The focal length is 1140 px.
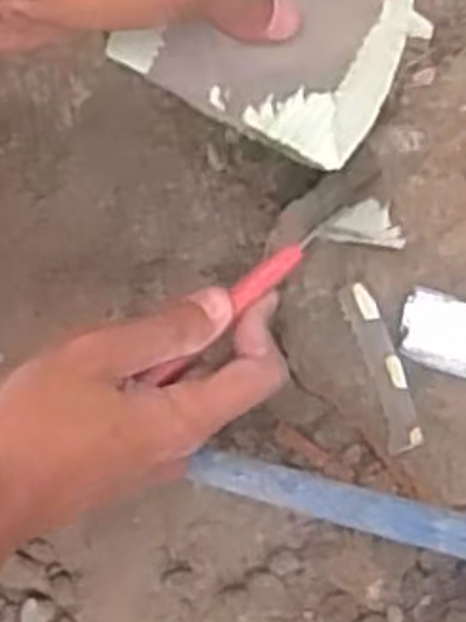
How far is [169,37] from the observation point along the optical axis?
0.445 meters

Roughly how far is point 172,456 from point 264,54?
16.7cm

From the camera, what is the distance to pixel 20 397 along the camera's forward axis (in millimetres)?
453

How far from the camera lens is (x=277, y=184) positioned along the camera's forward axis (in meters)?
0.625

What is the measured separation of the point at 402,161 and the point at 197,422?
16.9 cm

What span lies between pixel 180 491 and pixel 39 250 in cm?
15.3

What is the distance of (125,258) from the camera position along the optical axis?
0.621 metres

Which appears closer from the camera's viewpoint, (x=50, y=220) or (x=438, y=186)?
(x=438, y=186)

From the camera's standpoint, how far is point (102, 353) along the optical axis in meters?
0.467

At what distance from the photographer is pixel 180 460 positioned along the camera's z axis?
0.485 meters

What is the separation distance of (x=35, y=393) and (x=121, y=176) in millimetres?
206

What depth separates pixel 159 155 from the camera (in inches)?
24.86

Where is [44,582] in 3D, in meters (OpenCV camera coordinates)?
(-0.097, 0.141, 0.602)

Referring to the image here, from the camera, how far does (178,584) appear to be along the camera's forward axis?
1.955ft

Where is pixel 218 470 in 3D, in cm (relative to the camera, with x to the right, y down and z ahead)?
(-0.6, 7.3, 52.0)

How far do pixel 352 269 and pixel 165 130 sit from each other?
0.155m

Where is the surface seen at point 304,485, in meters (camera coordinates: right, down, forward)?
(0.031, 0.077, 0.497)

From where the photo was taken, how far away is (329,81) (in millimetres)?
468

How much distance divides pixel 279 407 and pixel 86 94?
205 mm
